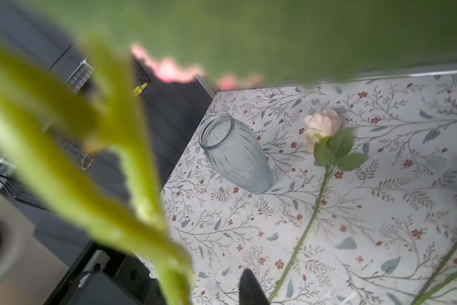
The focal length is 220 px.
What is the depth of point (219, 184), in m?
0.614
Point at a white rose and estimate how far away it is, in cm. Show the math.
Location: (324, 124)
Endpoints: (306, 137), (336, 112)
Span in pixels = √((336 - 306)² + (137 - 112)²) = 39 px
Physical span ≈ 8.1 cm
Distance = focal length · physical span / span in pixels = 220 · 8.1 / 39 = 45.7 cm
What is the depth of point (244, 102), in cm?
73.9
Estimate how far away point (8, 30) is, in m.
0.497
